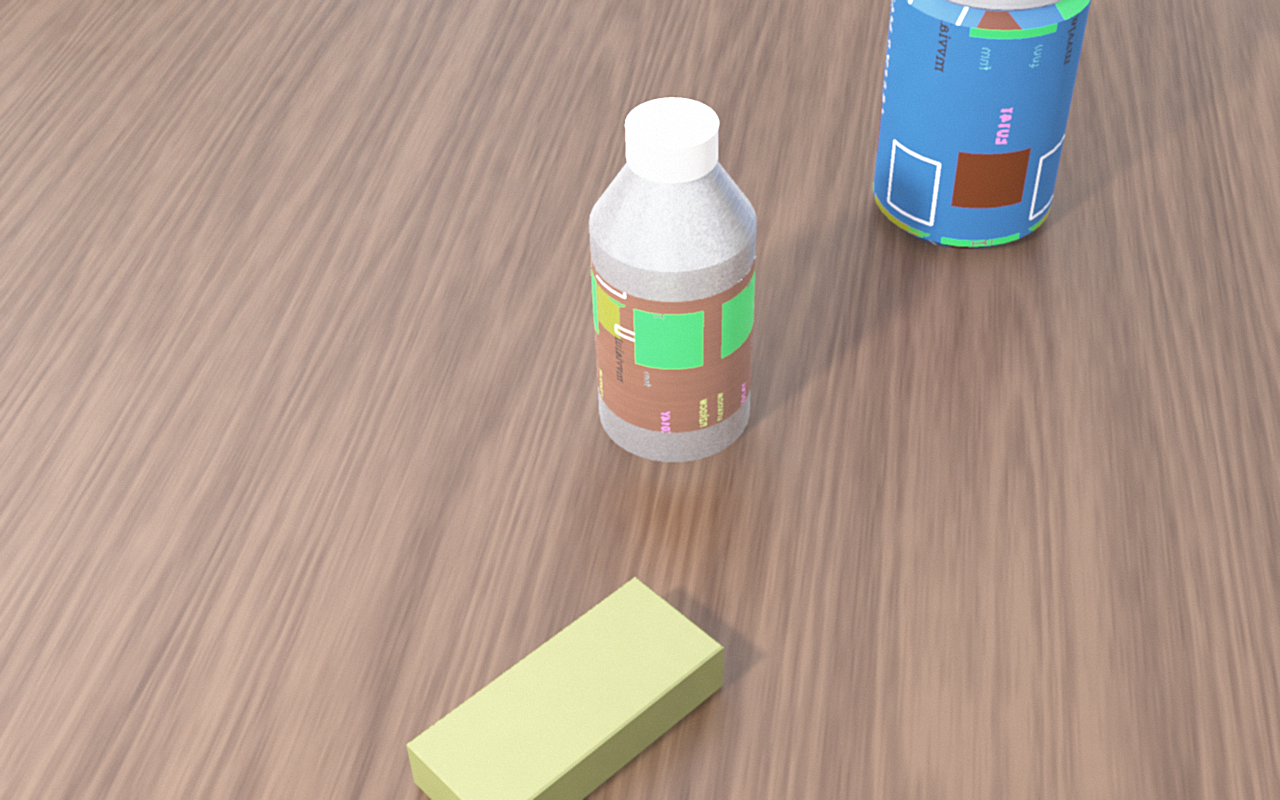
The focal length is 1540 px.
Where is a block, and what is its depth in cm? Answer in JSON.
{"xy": [573, 705], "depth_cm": 46.0}
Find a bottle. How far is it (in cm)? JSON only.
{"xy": [673, 289], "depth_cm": 50.9}
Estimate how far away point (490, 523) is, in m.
0.543
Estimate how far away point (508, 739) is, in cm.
45.1
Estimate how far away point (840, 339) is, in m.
0.612
